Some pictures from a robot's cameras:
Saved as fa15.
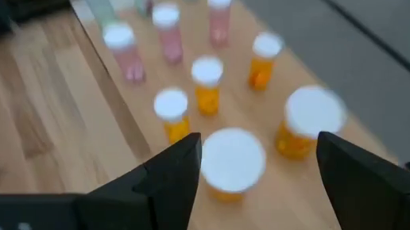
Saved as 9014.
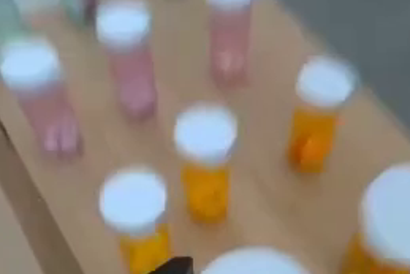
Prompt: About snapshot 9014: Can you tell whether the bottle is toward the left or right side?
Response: left

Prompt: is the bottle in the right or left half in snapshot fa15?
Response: left

